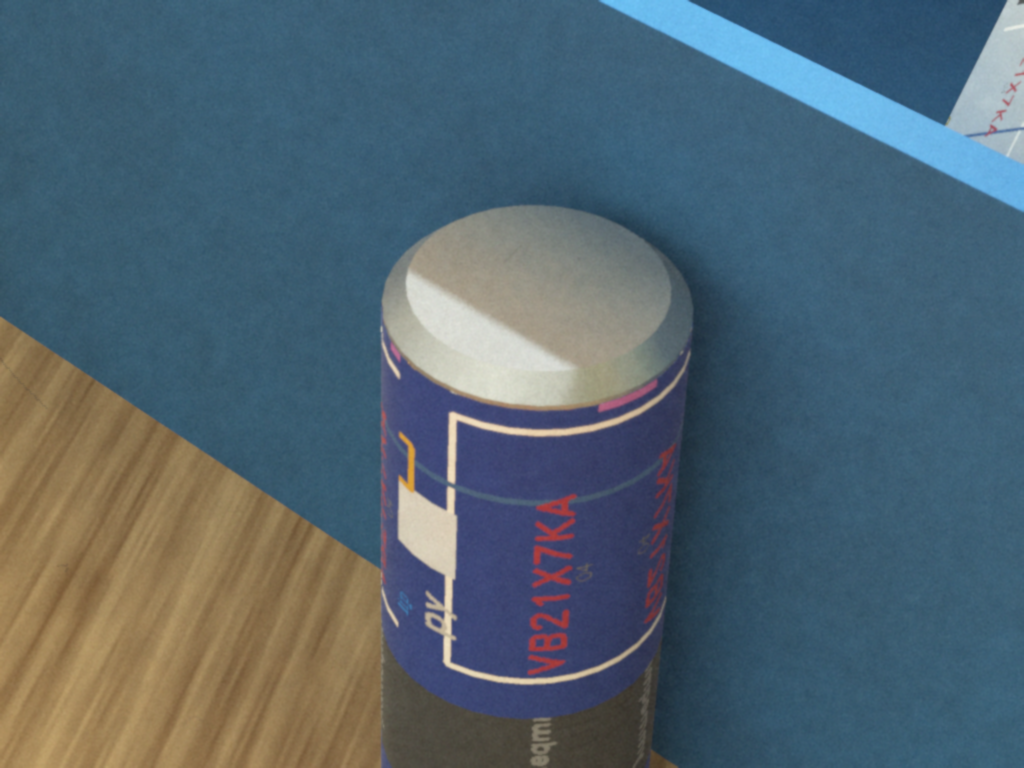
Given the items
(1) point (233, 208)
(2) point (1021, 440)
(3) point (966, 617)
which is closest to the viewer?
(2) point (1021, 440)

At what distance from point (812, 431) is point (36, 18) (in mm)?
207

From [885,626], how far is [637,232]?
0.084m

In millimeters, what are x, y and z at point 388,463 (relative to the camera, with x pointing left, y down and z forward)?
(22, 14, 473)

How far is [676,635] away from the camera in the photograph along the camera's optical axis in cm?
53.4

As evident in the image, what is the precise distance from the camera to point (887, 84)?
741mm

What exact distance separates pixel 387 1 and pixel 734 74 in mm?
81

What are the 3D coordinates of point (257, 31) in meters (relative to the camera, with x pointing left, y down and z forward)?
(0.050, -0.069, 0.531)

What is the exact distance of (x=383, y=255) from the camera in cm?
53.9

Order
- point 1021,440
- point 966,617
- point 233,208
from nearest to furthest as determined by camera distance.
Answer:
point 1021,440, point 966,617, point 233,208

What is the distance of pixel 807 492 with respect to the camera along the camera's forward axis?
48.6cm

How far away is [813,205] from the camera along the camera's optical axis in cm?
45.0

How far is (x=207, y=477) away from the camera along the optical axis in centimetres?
61.7

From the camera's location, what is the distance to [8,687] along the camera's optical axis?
1.857ft

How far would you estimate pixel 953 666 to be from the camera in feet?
1.581

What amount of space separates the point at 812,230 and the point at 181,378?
0.675ft

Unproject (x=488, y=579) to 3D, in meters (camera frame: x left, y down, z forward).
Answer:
(0.004, 0.034, 0.469)

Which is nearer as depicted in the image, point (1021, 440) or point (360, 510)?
point (1021, 440)

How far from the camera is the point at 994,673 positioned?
475 millimetres

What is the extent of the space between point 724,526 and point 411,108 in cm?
9.8

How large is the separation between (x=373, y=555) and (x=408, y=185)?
0.106 metres

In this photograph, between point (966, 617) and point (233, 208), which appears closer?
point (966, 617)
